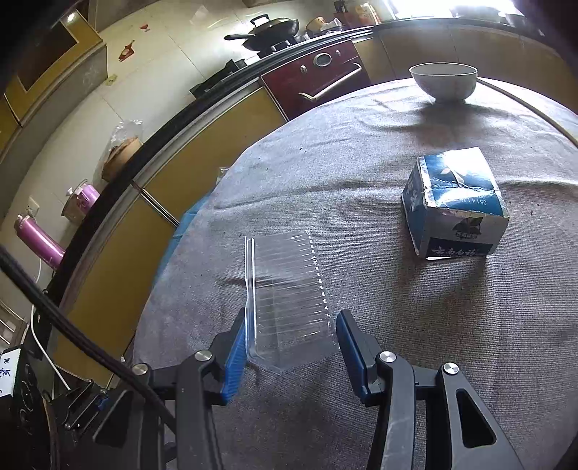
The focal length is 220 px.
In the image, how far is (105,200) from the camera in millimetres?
326

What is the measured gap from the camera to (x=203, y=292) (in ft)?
0.753

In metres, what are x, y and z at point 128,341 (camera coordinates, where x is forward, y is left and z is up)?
(0.433, 0.429, -0.224)

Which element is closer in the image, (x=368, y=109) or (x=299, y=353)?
(x=299, y=353)

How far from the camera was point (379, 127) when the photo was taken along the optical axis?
0.826 feet

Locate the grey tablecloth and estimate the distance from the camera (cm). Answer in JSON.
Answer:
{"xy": [421, 319], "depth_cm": 11.2}

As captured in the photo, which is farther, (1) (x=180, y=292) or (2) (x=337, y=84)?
(2) (x=337, y=84)

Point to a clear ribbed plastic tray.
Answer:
(289, 289)

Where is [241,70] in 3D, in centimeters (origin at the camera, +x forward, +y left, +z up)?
(44.1, 13.8, 50.5)

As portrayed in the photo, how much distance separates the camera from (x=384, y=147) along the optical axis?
0.220 m

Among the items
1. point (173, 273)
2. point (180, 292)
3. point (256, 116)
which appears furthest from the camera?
point (256, 116)

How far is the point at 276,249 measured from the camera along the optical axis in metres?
0.209

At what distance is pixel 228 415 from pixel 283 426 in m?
0.049

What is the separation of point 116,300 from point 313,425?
0.518 meters

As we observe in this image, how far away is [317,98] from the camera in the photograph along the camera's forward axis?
1.839ft

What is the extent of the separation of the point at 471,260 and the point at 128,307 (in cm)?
61.4

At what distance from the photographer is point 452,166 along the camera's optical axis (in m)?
0.110

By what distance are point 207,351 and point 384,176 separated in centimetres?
20.4

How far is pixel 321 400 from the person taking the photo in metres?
0.113

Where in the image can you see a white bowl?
[443,81]
